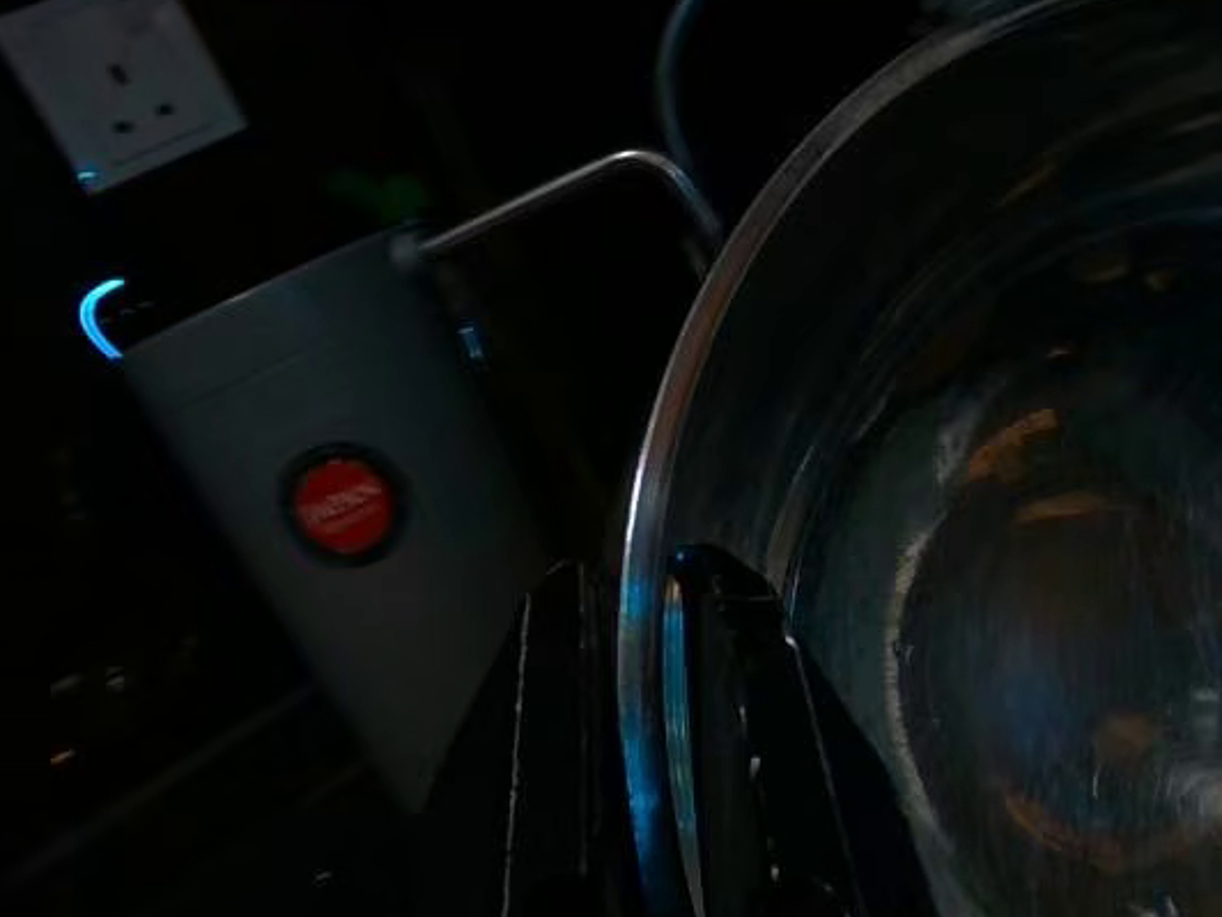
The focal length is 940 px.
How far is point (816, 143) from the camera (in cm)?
10.7
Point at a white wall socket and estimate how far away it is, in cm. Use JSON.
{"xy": [113, 63], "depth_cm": 39.9}
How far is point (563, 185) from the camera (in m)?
0.347
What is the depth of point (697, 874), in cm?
8.4
